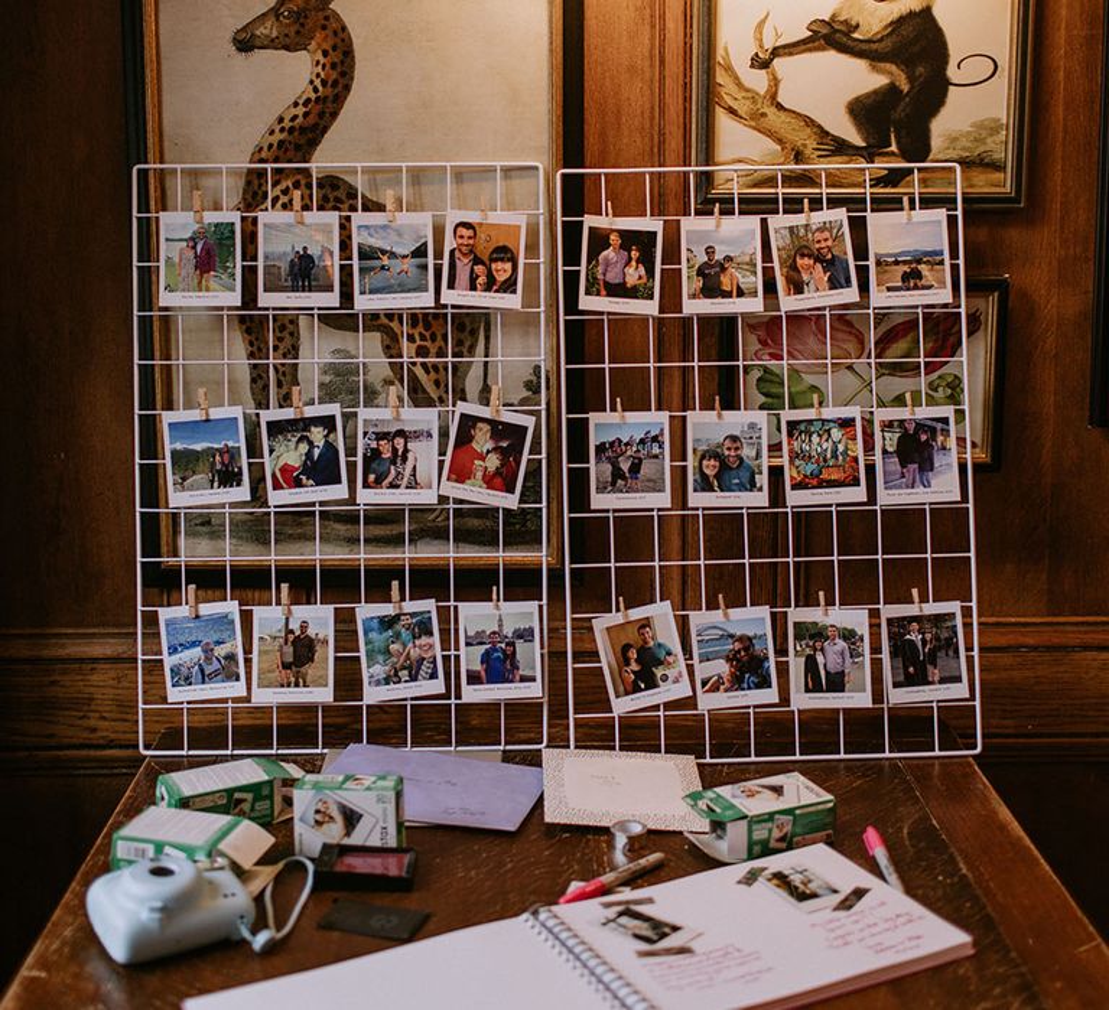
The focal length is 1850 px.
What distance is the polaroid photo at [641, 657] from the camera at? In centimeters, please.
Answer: About 176.2 cm
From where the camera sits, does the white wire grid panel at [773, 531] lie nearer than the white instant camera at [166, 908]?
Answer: No
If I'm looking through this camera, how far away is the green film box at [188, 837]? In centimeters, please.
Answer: About 148.4 cm
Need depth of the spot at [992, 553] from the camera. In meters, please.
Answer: About 1.897 m
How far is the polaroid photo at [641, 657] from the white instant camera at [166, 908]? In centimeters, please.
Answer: About 55.1 cm
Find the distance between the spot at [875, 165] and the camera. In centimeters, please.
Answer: About 180.3 cm
